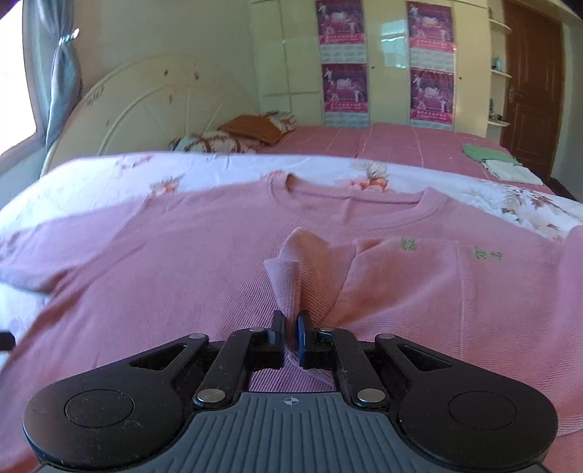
The range from the camera to the point at column 525, row 253 is 177 millimetres.
Measured from the camera, the point at column 370, row 425 is 48 millimetres away.
The range from the camera to the point at column 425, row 208 is 243 millimetres.
The point at column 165, row 95 lies at roughly 1137 millimetres from the camera.
